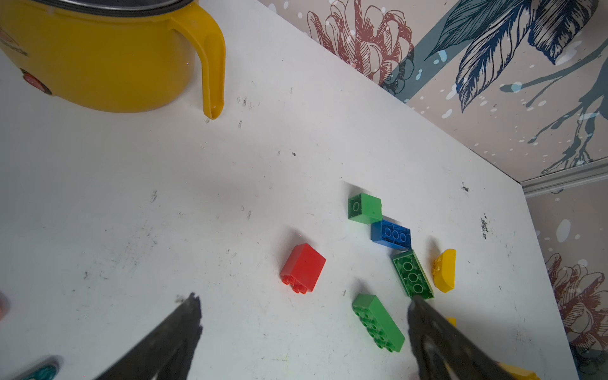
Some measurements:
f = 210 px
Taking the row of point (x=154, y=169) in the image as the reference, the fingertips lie below it.
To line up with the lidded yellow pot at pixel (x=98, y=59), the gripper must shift left.
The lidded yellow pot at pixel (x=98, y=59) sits 16.1cm from the camera.
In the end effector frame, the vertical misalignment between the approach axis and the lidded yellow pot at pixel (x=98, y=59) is 9.5cm up.
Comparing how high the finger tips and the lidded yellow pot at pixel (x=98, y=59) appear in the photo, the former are lower.
